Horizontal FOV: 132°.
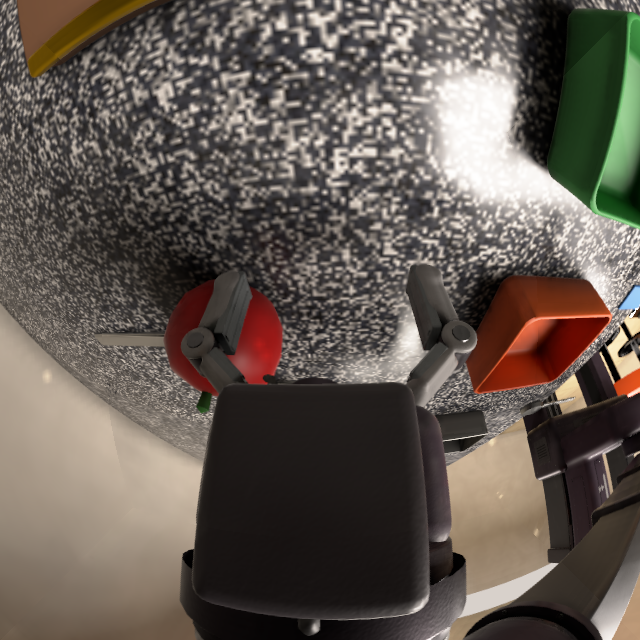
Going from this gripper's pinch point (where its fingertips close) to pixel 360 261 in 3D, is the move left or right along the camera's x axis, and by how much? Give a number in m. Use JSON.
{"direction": "right", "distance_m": 0.020}

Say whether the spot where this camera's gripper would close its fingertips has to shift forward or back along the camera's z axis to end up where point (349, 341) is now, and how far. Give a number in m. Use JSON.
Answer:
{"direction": "forward", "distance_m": 0.094}

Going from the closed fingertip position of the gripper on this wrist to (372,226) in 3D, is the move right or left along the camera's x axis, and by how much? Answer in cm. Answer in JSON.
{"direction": "right", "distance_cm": 2.4}

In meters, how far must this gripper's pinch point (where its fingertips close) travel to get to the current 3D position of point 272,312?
0.051

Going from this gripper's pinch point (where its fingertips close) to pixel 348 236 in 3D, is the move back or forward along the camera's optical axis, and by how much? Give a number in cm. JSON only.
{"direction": "forward", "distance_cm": 2.3}

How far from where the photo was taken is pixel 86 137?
85 millimetres

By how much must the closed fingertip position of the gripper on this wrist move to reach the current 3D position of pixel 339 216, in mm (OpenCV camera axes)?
(7, -34, 13)

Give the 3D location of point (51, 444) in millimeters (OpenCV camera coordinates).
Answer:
(-399, 185, 243)

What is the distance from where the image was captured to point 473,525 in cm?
301.5

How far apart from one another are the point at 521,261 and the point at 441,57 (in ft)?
0.431

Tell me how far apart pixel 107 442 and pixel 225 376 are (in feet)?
1.658

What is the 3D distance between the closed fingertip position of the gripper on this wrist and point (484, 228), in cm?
9.5

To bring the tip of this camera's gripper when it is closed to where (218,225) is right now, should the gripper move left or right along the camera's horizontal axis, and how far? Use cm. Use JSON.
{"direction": "left", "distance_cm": 5.7}

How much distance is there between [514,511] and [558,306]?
206.15 inches

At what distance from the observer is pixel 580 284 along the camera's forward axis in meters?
0.141

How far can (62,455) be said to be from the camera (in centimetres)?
25.9

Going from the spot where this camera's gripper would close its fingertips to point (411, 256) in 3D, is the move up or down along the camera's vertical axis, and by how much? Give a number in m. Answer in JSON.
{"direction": "up", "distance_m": 0.018}

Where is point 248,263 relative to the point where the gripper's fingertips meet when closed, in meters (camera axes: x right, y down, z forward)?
(-0.045, -0.015, 0.038)

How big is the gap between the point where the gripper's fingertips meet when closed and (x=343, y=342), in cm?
10.3

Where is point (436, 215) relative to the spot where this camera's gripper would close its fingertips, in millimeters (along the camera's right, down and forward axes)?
(57, -36, 9)
